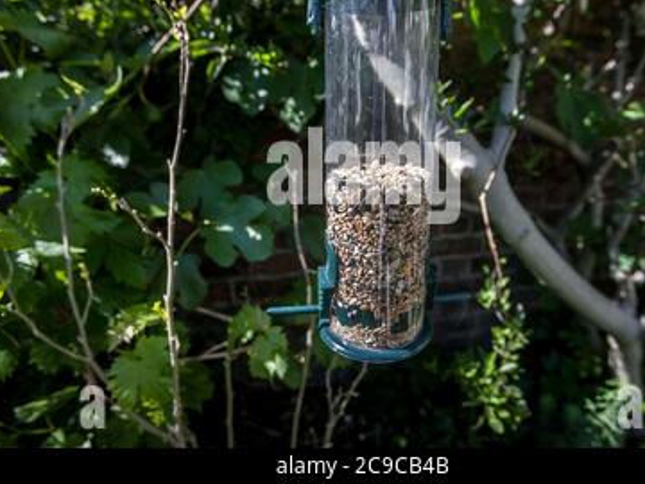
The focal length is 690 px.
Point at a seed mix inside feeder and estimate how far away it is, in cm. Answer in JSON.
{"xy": [378, 253], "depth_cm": 40.2}
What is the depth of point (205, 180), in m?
0.50
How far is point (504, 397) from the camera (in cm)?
54.7
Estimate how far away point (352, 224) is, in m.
0.40
